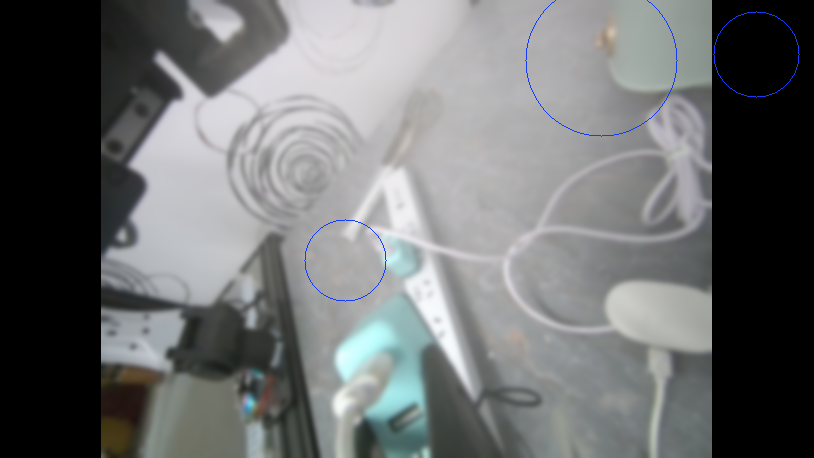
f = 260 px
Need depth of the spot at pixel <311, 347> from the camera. 40cm
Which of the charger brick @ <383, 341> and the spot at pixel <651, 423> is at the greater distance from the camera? the spot at pixel <651, 423>
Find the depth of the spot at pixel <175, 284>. 59cm
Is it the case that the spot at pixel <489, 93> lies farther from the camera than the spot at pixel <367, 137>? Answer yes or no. no
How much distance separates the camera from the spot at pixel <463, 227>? 36cm
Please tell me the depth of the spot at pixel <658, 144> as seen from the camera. 27cm
